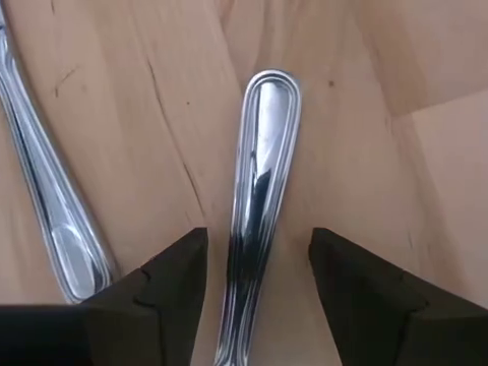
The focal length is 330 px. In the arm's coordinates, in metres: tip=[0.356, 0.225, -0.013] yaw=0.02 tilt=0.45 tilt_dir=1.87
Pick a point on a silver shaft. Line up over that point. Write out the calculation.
Silver shaft: at (273, 98)
Where the gripper would land: (265, 240)
Error right in the picture ≈ 0.004 m
Error up in the picture ≈ 0.048 m
Picture right, in the arm's axes = (cos(yaw), sin(yaw)) = (cos(0.02), sin(0.02)) = (1.000, 0.020)
Picture up, in the arm's axes = (-sin(yaw), cos(yaw)) = (-0.020, 1.000)
Move = error right · picture right + error up · picture up = 0.004 · (1.000, 0.020) + 0.048 · (-0.020, 1.000) = (0.003, 0.048) m
Goal = tip + move = (0.356, 0.225) + (0.003, 0.048) = (0.359, 0.273) m
Distance to move = √(0.003² + 0.048²) = 0.048 m
Lined up already (within 0.02 m)? 0.048 ≥ 0.02, so no
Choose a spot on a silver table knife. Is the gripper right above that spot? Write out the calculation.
Silver table knife: at (79, 257)
Where the gripper would land: (265, 240)
Error right in the picture ≈ -0.064 m
Error up in the picture ≈ -0.007 m
Picture right, in the arm's axes = (cos(yaw), sin(yaw)) = (cos(0.02), sin(0.02)) = (1.000, 0.020)
Picture up, in the arm's axes = (-sin(yaw), cos(yaw)) = (-0.020, 1.000)
Move = error right · picture right + error up · picture up = -0.064 · (1.000, 0.020) + (-0.007) · (-0.020, 1.000) = (-0.064, -0.008) m
Goal = tip + move = (0.356, 0.225) + (-0.064, -0.008) = (0.292, 0.217) m
Distance to move = √((-0.064)² + (-0.008)²) = 0.064 m
Lined up (within 0.02 m)? 0.064 ≥ 0.02, so no
